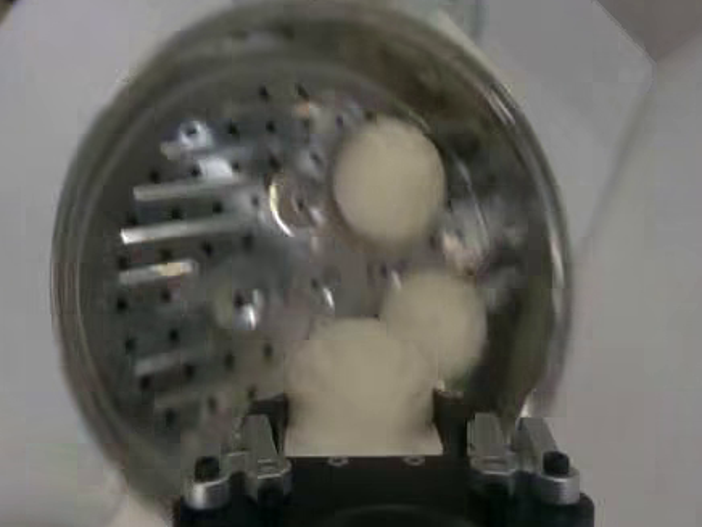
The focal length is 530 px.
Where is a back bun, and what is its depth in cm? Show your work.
Location: (437, 321)
Opposite edges: (404, 276), (479, 357)
Apparent size = sqrt((479 - 404)^2 + (357 - 276)^2) = 110 px
Actual size: about 7.1 cm
Distance from the camera = focal length * actual size / apparent size = 530 * 7.1 / 110 = 34.2 cm
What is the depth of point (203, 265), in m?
0.32
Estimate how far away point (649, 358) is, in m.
0.49
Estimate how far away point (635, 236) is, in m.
0.58
